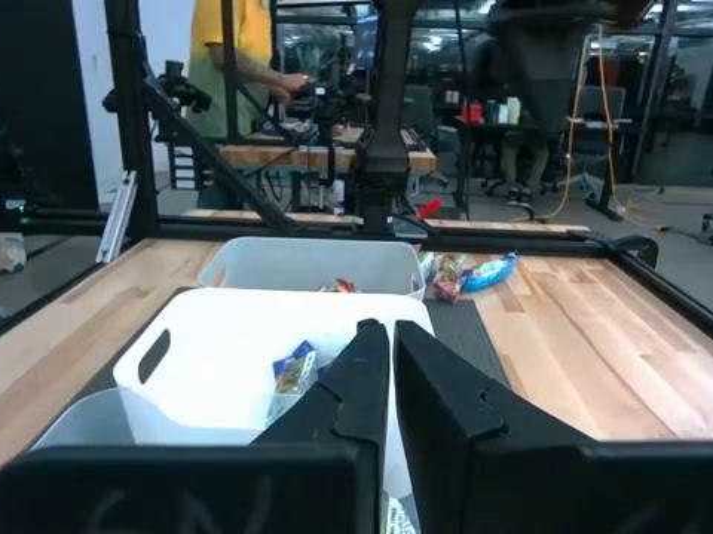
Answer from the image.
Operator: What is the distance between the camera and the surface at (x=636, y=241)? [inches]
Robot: 28.4 in
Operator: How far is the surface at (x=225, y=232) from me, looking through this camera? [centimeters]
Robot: 75.0 cm
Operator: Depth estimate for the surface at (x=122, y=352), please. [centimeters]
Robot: 44.8 cm
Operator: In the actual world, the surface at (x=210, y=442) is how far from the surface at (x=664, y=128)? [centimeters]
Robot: 512.6 cm
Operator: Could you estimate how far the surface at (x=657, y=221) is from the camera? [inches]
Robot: 156.8 in
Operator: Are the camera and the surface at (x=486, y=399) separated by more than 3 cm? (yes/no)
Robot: Yes
